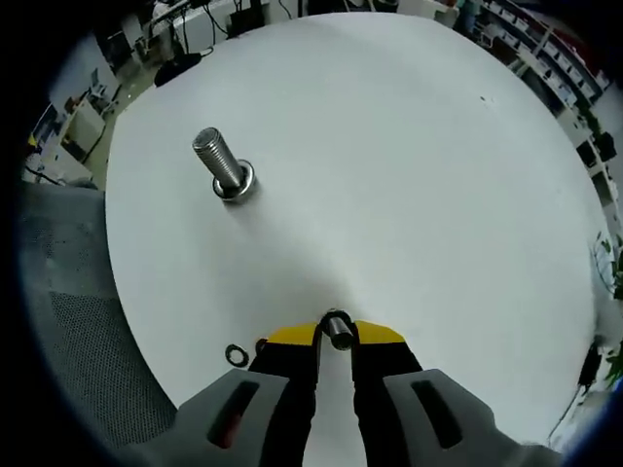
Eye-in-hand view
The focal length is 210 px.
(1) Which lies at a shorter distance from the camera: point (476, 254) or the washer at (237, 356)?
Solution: The washer at (237, 356).
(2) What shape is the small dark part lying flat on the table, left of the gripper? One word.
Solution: Ring
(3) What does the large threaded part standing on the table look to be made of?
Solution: It looks like shiny silver metal.
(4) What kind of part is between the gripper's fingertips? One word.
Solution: Bolt
